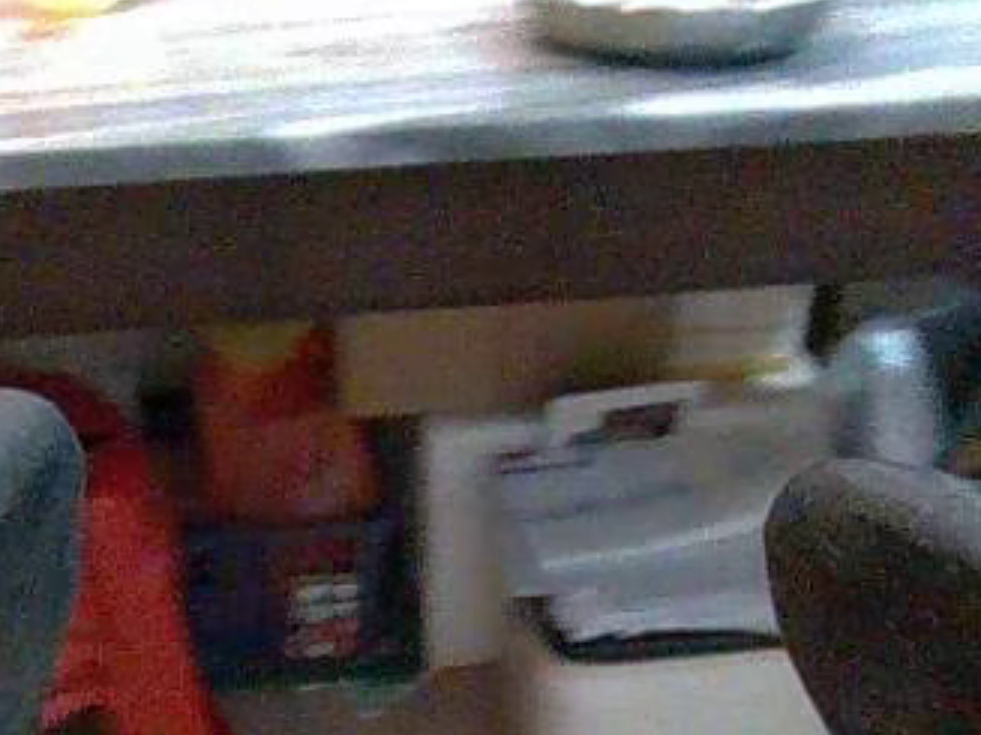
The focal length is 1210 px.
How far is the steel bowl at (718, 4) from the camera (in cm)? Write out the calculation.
Actual size ~ 12.9 cm
Edges: (523, 4), (832, 4)
Size in pixels = 832 - 523 = 309 px
Depth = focal length * actual size / size in pixels = 1210 * 12.9 / 309 = 50.5 cm
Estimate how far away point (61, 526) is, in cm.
9.5
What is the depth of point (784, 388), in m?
1.105
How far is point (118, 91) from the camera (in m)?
0.510
